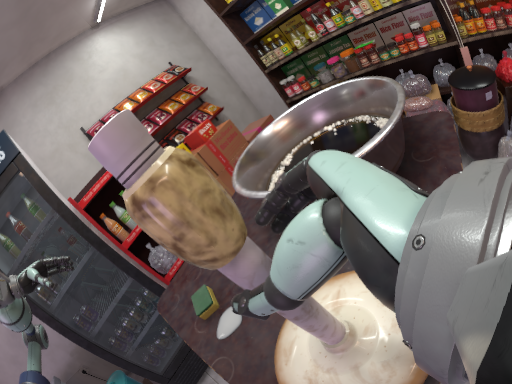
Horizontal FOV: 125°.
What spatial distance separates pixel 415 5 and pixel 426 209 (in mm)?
2194

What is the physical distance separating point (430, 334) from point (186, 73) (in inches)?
101.34

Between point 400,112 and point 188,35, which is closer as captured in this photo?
point 400,112

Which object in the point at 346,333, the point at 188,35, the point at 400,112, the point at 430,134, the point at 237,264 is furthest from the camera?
the point at 188,35

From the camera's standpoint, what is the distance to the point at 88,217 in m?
1.03

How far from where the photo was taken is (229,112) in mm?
2716

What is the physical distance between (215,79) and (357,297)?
282.5cm

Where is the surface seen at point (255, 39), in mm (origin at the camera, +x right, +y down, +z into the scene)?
(-5, -1524, 2014)

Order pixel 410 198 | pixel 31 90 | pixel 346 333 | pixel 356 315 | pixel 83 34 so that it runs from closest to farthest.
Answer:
pixel 410 198 → pixel 346 333 → pixel 356 315 → pixel 31 90 → pixel 83 34

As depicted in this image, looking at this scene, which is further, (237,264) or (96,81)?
(96,81)

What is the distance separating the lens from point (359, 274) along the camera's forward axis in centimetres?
6.8

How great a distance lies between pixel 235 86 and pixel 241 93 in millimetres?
122

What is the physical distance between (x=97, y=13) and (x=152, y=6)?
863 mm

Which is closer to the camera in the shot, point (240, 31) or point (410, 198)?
point (410, 198)

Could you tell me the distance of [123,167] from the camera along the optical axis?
0.13 m

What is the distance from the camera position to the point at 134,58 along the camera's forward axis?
195.7cm

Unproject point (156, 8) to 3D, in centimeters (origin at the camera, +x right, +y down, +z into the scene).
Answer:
(-121.8, -224.7, 208.5)

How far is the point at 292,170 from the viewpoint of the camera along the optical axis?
0.523ft

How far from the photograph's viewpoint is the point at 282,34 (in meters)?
1.89

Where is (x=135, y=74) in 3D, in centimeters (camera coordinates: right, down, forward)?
(-122.6, -119.6, 197.3)

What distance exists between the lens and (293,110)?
35.71 inches

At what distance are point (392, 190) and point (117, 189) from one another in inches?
65.63

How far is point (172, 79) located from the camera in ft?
6.69
